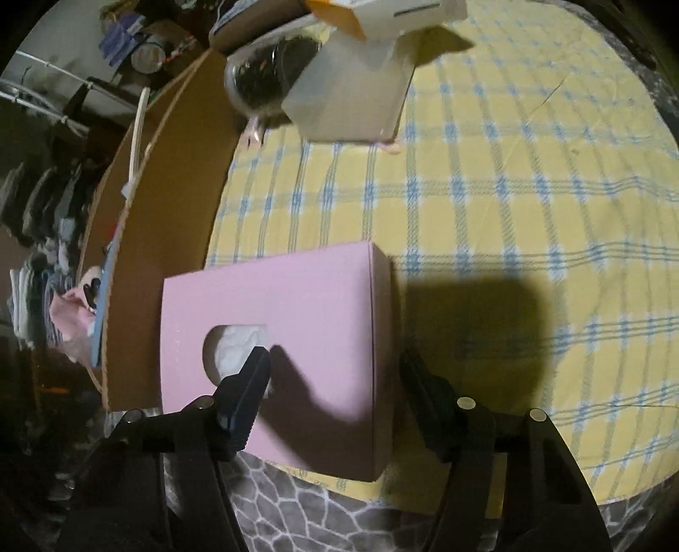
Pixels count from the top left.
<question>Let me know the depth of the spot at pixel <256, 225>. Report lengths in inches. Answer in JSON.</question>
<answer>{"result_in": 7.9}</answer>
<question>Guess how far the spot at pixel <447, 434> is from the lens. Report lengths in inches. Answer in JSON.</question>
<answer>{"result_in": 2.6}</answer>
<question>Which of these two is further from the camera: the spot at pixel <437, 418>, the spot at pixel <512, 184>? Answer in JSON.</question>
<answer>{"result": "spot at pixel <512, 184>"}</answer>
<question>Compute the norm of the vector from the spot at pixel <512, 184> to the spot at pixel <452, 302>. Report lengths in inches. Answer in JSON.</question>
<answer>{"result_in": 3.2}</answer>
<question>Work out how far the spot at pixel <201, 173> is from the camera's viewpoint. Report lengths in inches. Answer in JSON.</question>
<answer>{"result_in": 8.4}</answer>
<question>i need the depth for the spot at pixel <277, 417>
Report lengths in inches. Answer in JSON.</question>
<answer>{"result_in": 4.5}</answer>
